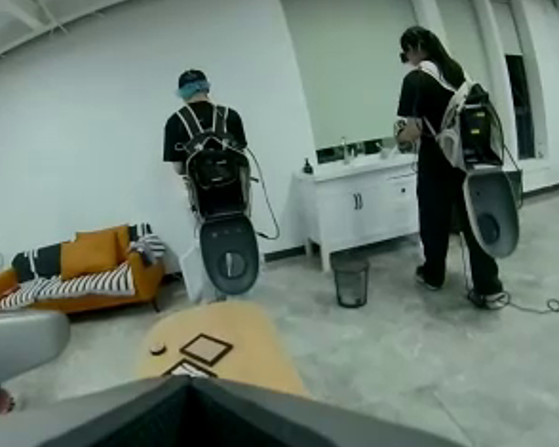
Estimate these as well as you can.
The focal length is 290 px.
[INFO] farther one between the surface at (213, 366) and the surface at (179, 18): the surface at (179, 18)
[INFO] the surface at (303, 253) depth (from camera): 9.0 feet
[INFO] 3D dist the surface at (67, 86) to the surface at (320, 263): 8.8 feet
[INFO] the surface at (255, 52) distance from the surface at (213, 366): 8.0 feet
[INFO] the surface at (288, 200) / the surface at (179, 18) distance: 6.1 feet
